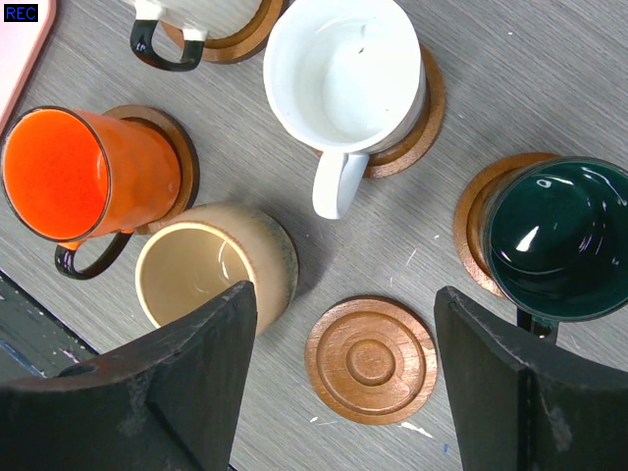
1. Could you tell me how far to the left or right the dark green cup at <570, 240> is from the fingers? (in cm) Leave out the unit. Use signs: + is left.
-15.7
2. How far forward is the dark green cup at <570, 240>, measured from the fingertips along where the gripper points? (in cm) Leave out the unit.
10.9
